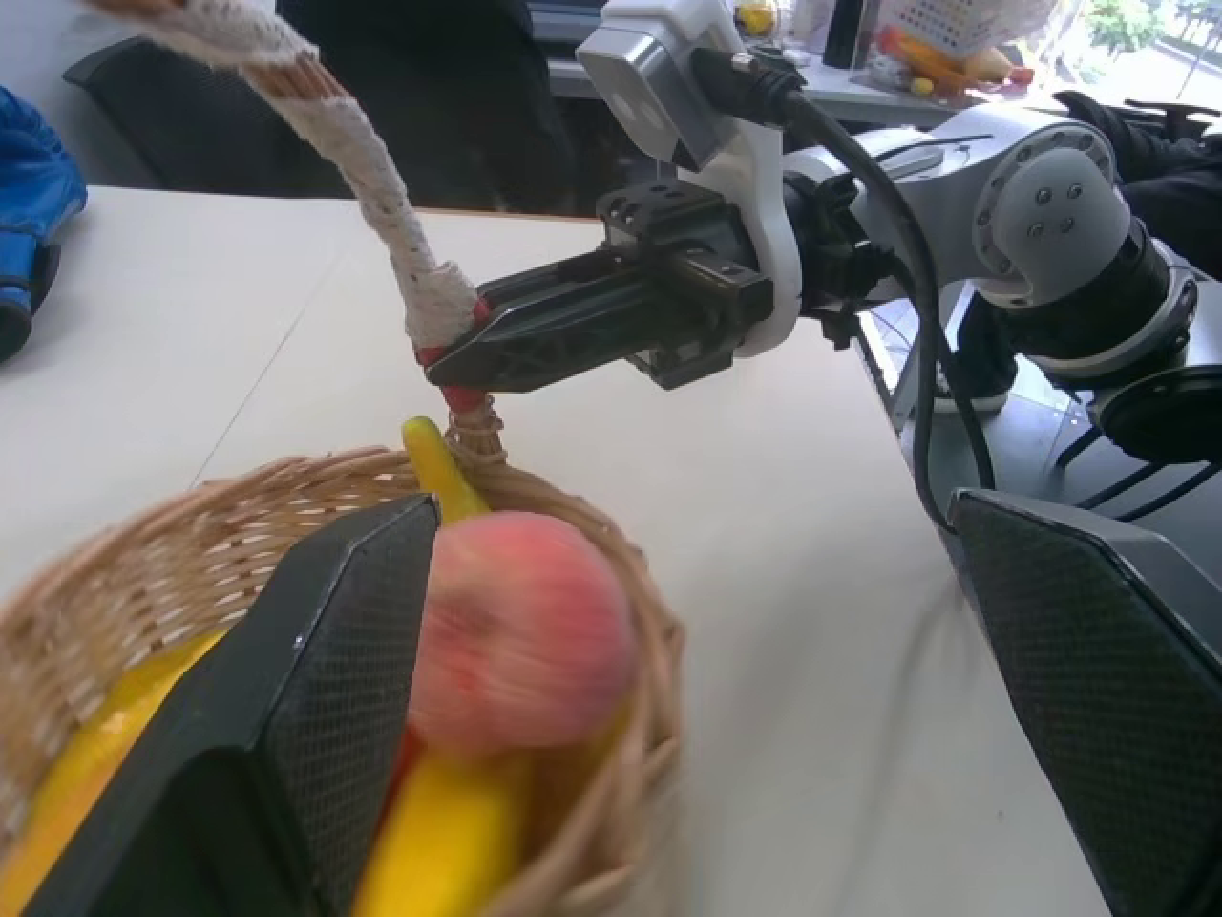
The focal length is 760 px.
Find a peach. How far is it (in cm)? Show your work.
Location: (516, 629)
Opposite edges: (512, 748), (549, 516)
Size in pixels = sqrt((549 - 512)^2 + (748 - 516)^2) = 235 px
True size ≈ 5.9 cm
Distance from the camera = focal length * true size / size in pixels = 760 * 5.9 / 235 = 19.1 cm
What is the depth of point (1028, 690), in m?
0.085
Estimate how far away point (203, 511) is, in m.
0.258
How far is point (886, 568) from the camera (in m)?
0.373
